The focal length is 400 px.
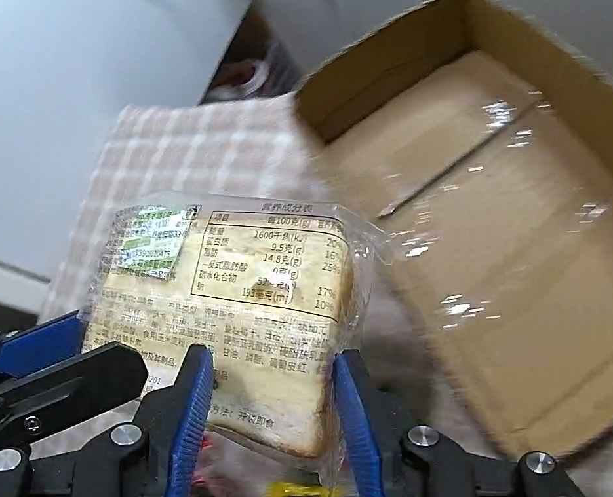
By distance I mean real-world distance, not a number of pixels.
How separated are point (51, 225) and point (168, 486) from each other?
1.489ft

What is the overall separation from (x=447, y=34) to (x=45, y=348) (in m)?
0.33

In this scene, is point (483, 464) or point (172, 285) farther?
point (172, 285)

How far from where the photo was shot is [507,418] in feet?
0.63

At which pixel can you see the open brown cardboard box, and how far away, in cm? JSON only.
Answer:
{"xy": [528, 209], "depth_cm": 22.9}

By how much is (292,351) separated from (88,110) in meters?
0.46

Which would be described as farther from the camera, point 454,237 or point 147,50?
point 147,50

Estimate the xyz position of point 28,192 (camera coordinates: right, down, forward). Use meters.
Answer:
(-0.314, -0.066, 0.378)

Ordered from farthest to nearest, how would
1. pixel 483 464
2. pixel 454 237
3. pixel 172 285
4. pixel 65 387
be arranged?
pixel 454 237 > pixel 172 285 > pixel 65 387 > pixel 483 464

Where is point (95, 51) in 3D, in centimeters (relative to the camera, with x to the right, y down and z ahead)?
(-26.0, -25.3, 41.7)

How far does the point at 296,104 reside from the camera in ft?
0.86

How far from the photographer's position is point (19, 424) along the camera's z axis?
0.283 feet

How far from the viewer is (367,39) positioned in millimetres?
251

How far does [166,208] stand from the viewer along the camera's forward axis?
16.3cm

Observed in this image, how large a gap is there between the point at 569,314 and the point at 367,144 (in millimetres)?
182

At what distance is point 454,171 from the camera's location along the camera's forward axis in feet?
0.84

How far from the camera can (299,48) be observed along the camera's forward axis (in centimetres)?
79.6

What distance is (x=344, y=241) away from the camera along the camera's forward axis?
5.48 inches
